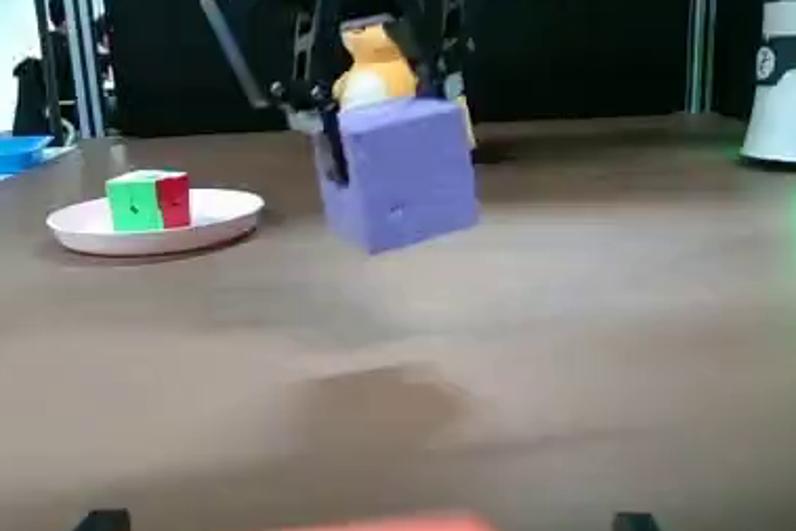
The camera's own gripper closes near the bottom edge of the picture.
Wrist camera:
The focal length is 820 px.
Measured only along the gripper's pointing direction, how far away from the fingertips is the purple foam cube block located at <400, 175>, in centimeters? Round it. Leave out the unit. 19
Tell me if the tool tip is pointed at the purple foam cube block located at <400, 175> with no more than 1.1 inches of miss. No.
